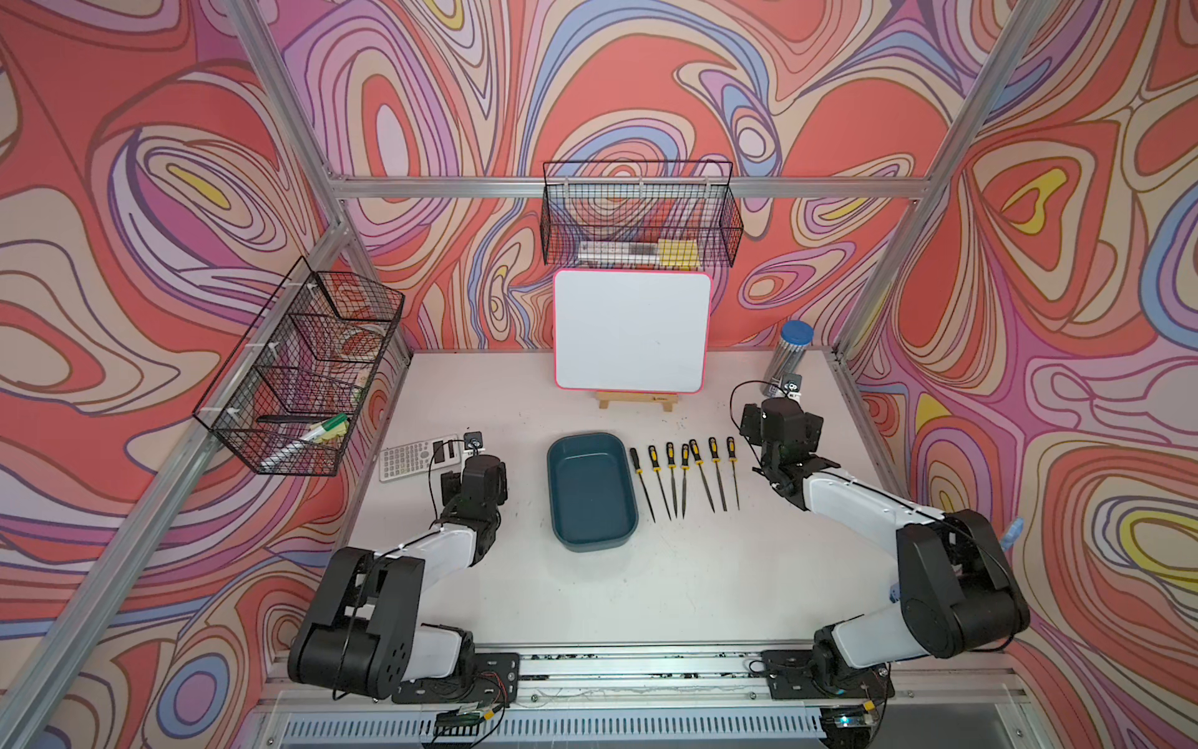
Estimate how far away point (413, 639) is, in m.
0.473
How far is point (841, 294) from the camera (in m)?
1.142
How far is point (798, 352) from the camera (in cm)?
99.7
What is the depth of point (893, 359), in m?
1.056
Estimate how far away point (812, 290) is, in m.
1.130
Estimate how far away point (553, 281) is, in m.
0.991
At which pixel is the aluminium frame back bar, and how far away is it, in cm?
(906, 188), 91.2 cm
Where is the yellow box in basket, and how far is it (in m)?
(673, 254), 0.834 m
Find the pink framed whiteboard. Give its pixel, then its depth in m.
(615, 330), 1.026 m
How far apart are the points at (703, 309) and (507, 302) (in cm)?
48.3
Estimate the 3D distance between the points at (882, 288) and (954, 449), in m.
0.420
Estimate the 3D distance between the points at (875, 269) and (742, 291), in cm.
30.1
